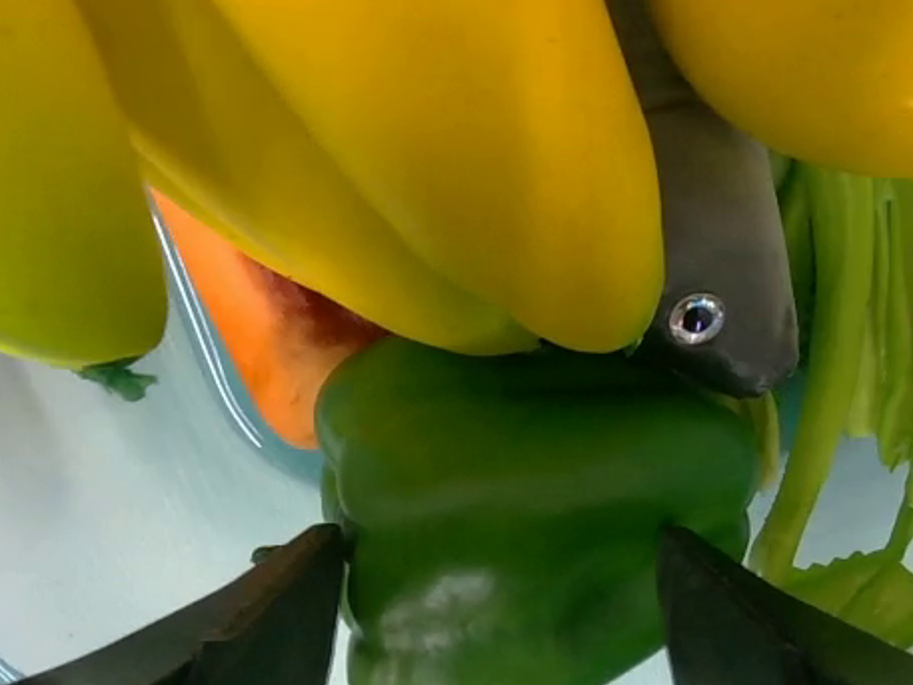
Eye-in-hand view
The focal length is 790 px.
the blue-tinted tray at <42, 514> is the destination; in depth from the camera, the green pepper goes farther
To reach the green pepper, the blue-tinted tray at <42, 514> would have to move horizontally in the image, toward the right.
